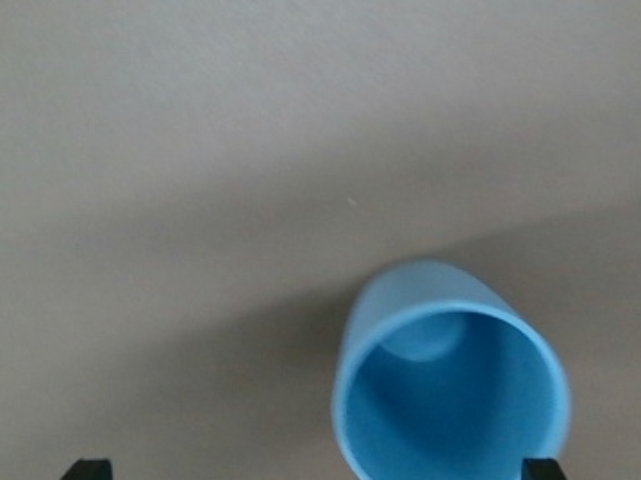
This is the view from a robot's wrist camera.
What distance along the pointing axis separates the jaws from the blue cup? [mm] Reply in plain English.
About 149mm.
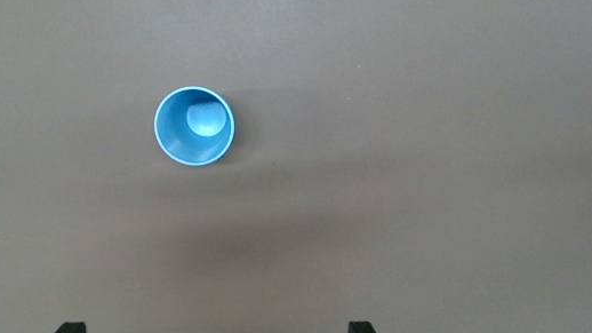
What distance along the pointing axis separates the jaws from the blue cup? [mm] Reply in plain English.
About 383mm.
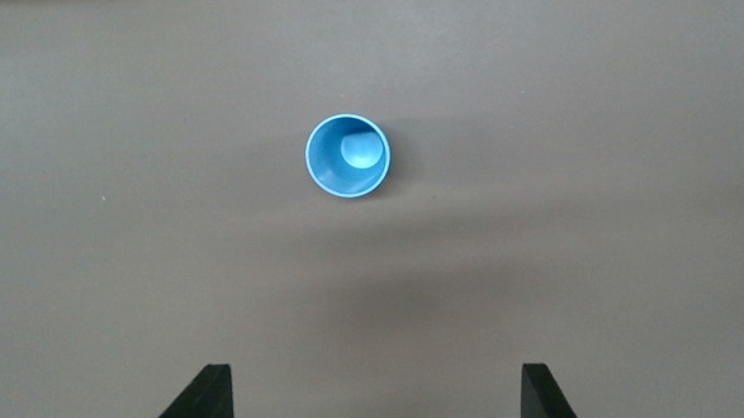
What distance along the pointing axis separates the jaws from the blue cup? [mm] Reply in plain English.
About 408mm.
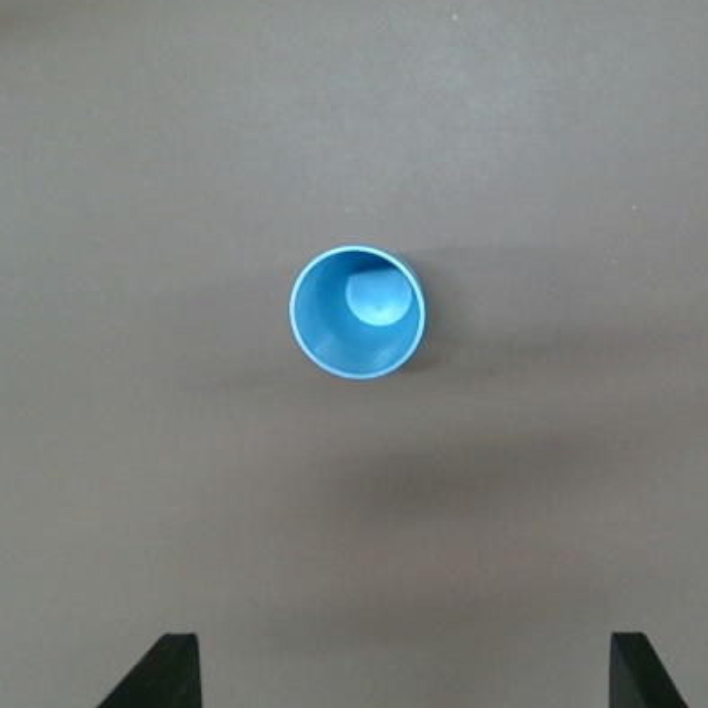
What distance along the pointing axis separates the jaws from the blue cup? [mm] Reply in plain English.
About 353mm.
